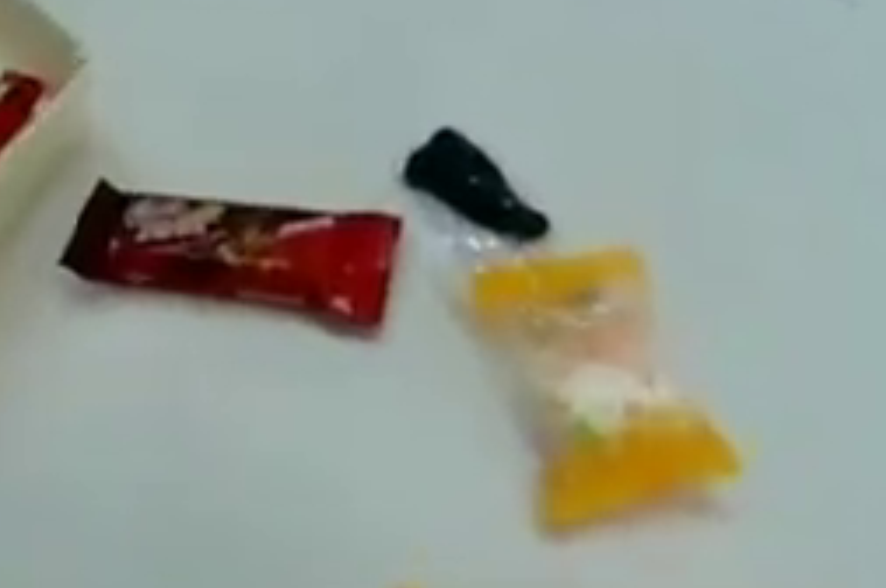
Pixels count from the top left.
Is it untrue that the red snack bar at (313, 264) is not left of the yellow packet at (625, 439)? -> Yes
Does a band rising from the image's bottom edge touch the yellow packet at (625, 439) before it touches the red snack bar? -> Yes
If the wrist camera rolled 180 degrees about its lens axis, on which side of the red snack bar would the yellow packet at (625, 439) appear, left or right? -> Left
